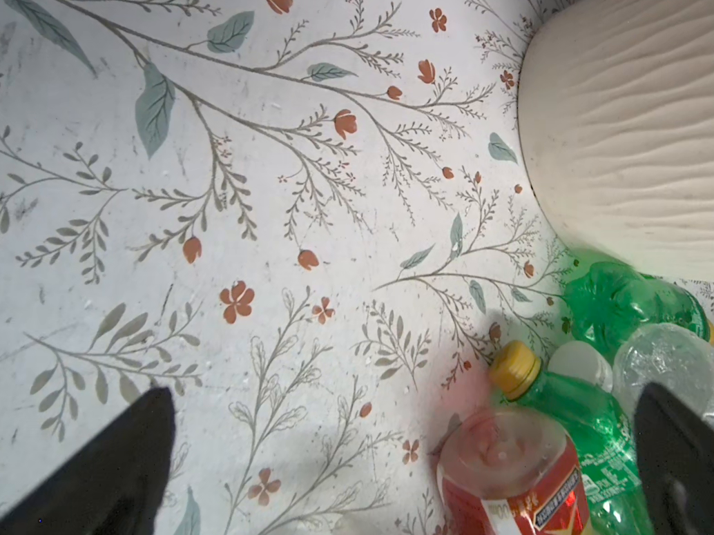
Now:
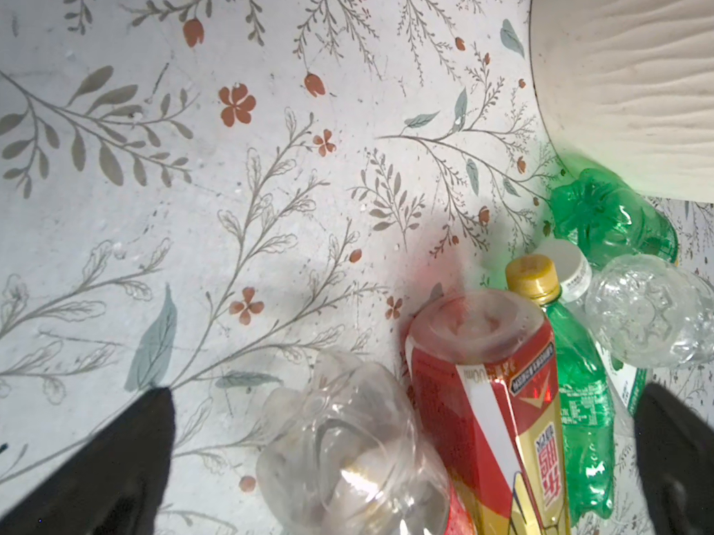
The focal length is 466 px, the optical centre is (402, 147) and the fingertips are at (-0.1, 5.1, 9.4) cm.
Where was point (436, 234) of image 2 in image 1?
[446, 365]
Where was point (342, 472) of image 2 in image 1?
out of view
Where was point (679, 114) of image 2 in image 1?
[671, 216]
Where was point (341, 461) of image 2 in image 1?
out of view
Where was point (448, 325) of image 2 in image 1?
[477, 452]
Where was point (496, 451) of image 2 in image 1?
out of view
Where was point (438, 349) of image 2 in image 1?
[467, 481]
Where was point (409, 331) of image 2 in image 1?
[437, 463]
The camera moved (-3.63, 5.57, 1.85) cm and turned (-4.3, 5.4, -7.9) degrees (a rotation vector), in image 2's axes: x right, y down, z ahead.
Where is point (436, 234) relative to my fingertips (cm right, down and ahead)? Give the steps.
Match in image 1: (446, 365)
Lens distortion: small, but non-square pixels can throw off triangulation
Depth ~ 27.5 cm
Right of the camera ~ 2.0 cm
Down from the camera ~ 4.8 cm
From the fingertips = (right, down, depth) - fingertips = (2.0, 4.8, 27.5) - (-0.1, 5.1, 9.4) = (2.1, -0.3, 18.1) cm
Between the fingers? no
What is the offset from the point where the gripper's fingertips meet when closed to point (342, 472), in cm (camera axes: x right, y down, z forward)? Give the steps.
Match in image 1: out of view, so can't triangulate
Depth ~ 16.6 cm
Right of the camera ~ -2.1 cm
Down from the camera ~ 10.8 cm
From the fingertips = (right, down, depth) - fingertips = (-2.1, 10.8, 16.6) - (-0.1, 5.1, 9.4) = (-2.0, 5.7, 7.2) cm
Between the fingers? no
